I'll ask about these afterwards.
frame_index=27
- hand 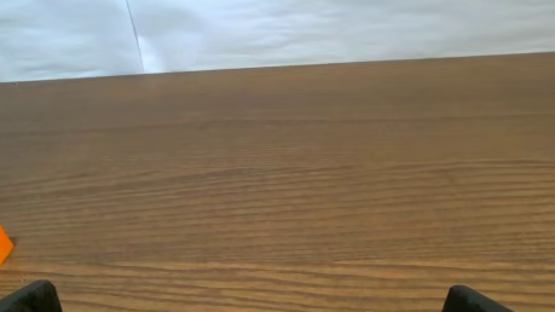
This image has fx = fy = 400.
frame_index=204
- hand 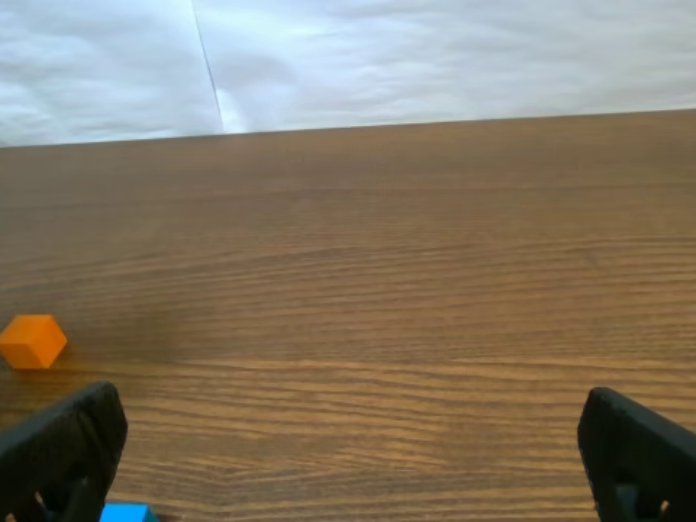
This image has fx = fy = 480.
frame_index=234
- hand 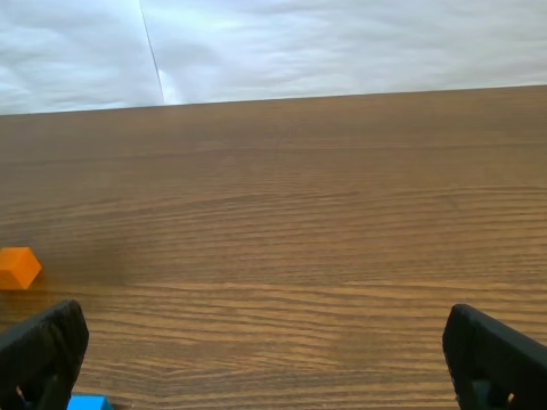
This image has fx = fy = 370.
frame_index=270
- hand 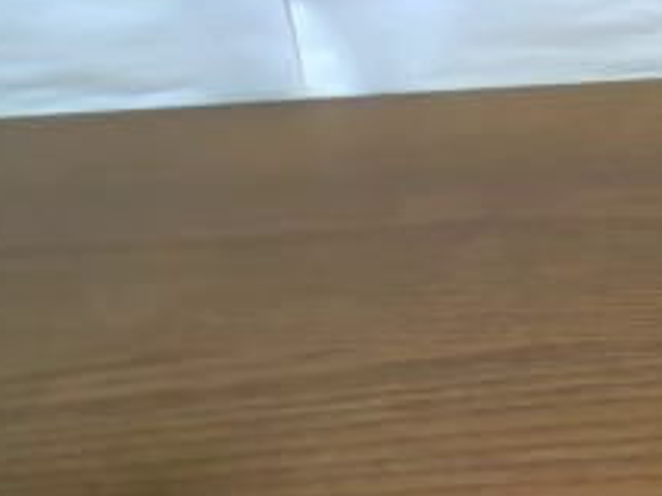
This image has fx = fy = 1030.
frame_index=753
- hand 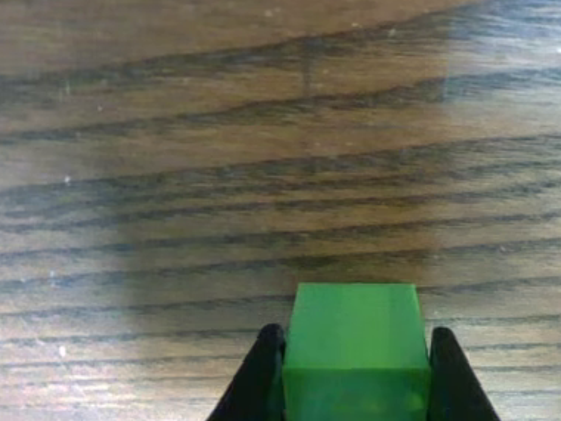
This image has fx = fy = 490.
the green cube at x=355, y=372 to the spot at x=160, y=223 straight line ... 5.0 cm
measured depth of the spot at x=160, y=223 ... 10.5 cm
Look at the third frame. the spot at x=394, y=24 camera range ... 53.6 cm
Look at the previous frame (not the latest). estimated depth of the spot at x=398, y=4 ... 62.0 cm
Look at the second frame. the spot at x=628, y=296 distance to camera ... 32.5 cm
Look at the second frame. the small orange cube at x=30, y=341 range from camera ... 30.8 cm
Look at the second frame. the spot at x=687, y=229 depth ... 37.7 cm
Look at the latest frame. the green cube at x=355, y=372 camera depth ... 8.3 cm
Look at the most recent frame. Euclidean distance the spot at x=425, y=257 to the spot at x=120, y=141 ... 6.6 cm
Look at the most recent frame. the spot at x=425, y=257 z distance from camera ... 10.0 cm
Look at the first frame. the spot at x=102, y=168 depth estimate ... 41.0 cm
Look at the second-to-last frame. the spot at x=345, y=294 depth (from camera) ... 45.5 cm
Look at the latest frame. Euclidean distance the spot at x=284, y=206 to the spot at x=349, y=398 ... 3.9 cm
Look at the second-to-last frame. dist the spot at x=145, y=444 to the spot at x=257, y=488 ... 5.6 cm
